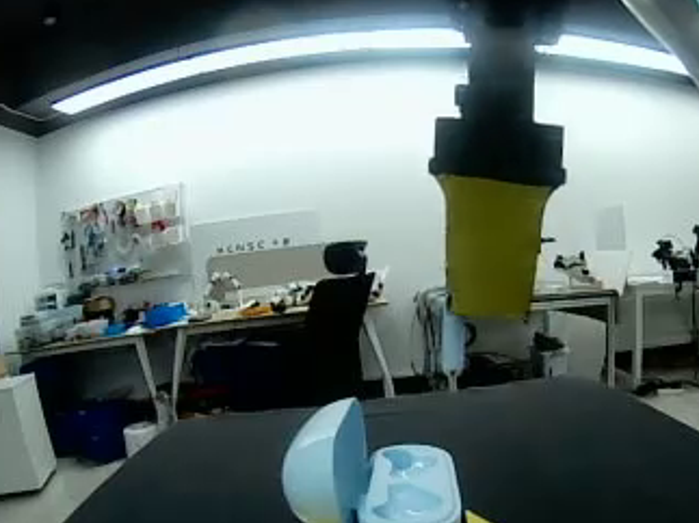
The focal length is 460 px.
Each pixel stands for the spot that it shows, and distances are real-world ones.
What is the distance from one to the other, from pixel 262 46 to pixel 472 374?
8.148ft

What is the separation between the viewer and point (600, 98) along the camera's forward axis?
9.824 feet

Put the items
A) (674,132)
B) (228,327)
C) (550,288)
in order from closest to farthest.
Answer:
(550,288), (228,327), (674,132)

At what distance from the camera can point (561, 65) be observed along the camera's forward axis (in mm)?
3031

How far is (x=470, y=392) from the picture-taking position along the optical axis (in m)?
0.657

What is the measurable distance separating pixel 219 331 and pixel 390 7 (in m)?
2.383

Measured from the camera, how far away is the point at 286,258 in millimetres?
3107

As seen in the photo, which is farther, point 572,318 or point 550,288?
point 572,318

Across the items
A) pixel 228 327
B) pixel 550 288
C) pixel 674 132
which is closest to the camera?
pixel 550 288

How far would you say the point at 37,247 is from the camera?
3283mm

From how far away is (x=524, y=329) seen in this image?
9.928 feet

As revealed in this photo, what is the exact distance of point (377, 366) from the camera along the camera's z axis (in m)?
3.037

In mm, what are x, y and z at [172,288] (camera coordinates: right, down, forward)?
(-1297, 153, 3161)

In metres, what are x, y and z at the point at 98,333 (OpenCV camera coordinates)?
(-1.706, 0.404, 2.727)

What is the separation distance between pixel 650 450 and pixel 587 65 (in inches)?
139.08

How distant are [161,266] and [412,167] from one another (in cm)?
191.2

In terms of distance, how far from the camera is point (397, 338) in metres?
3.052

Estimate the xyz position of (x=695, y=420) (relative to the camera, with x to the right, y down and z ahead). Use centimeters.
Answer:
(194.7, 82.9, 191.9)

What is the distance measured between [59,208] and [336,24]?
8.467 feet

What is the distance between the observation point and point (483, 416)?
1.809ft

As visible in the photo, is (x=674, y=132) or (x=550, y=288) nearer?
(x=550, y=288)

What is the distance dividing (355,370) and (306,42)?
2053mm
